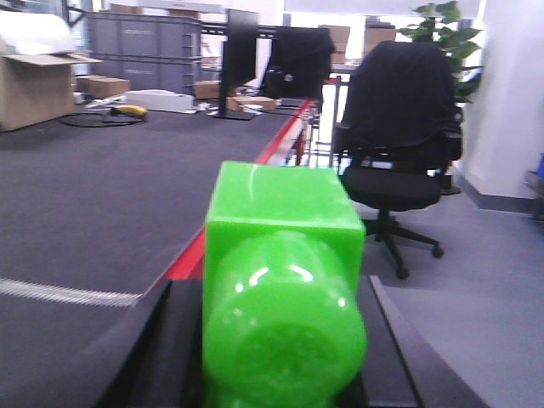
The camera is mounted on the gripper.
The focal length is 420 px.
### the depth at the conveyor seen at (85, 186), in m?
1.005m.

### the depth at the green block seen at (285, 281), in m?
0.077m.

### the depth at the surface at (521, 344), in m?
1.739m.

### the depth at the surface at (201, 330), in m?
0.094m.

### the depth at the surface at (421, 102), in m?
2.358m.

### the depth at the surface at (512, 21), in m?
2.902m.

